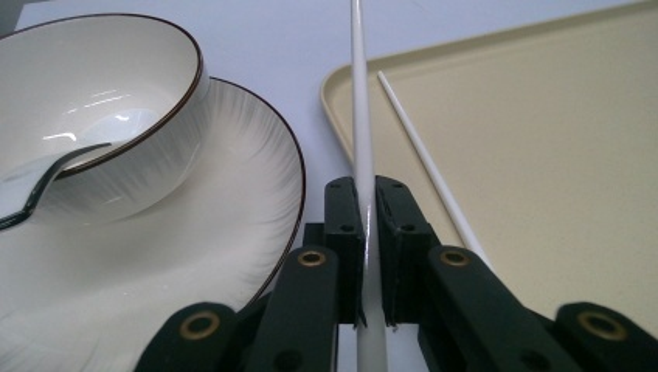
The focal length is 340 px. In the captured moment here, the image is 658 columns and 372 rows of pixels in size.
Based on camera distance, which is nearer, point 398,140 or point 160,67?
point 160,67

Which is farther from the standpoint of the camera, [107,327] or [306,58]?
[306,58]

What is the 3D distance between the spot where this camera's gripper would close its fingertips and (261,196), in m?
0.084

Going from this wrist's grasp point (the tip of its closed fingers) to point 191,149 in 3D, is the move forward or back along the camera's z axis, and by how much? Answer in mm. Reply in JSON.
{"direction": "forward", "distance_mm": 36}

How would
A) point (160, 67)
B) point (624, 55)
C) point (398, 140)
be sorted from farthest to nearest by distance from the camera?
point (624, 55) > point (398, 140) > point (160, 67)

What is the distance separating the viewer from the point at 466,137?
0.713 ft

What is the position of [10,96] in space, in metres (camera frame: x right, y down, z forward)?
(-0.155, -0.043, 0.163)

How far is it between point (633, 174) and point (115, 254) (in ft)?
0.966

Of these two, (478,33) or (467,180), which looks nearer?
(467,180)

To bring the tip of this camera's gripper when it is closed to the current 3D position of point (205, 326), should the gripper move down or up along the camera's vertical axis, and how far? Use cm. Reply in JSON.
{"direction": "down", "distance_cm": 1.7}

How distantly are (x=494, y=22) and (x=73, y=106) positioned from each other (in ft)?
1.087

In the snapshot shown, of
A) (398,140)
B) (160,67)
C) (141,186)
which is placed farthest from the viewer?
(398,140)

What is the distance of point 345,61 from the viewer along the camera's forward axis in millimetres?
270

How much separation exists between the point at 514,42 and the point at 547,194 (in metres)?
0.154

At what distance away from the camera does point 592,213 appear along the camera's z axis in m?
0.185

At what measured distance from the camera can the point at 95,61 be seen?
0.587ft

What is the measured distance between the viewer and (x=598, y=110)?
0.232m

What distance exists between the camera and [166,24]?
17.2cm

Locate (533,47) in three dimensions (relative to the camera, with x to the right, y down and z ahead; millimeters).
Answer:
(168, -115, 276)

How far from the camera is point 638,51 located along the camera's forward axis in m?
0.273

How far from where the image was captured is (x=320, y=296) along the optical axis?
61mm

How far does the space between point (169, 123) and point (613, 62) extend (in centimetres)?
32.5

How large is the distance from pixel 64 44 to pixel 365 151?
17.0 centimetres

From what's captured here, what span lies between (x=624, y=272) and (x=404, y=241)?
15.9 centimetres

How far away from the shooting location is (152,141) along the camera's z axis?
12.6cm

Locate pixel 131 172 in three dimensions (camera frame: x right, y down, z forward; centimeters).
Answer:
(-7.5, -0.5, 12.7)

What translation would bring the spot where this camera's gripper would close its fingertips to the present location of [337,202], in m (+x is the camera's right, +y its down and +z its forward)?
(-0.007, -0.003, -0.020)
